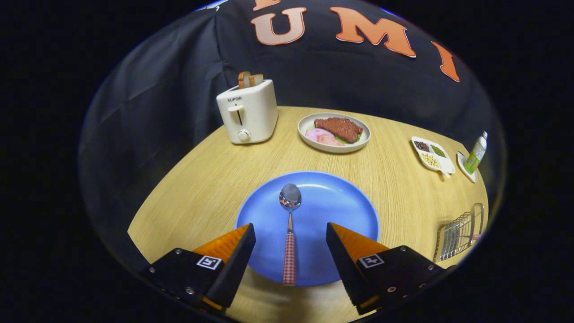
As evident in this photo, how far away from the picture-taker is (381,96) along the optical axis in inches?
18.84

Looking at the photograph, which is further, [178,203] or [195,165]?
[195,165]

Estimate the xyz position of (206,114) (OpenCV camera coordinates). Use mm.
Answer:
(-489, -352, 703)

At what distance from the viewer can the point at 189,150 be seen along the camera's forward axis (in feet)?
2.385

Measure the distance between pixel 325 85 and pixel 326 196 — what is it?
0.583 meters

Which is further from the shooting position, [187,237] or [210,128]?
[210,128]

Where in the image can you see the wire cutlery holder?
[462,233]

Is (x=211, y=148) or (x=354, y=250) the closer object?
(x=354, y=250)

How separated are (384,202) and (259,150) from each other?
1.054 feet

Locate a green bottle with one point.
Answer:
(476, 152)

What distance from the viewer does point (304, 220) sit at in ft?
0.709

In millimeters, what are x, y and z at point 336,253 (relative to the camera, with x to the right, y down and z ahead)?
(40, 87, 104)

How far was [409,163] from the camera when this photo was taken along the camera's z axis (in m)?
0.289

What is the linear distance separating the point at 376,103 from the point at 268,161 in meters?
0.561

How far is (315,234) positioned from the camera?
19.6 centimetres

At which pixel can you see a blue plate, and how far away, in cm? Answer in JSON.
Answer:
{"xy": [341, 211], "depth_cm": 22.0}

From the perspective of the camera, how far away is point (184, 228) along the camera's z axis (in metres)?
0.209

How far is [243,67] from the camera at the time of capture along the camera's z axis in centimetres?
60.4

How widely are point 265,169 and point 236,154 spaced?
0.359 ft

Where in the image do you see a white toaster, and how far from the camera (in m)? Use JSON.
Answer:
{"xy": [247, 115], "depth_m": 0.321}

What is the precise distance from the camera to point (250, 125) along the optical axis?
346mm

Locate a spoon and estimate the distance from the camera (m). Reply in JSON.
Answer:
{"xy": [289, 233], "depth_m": 0.179}
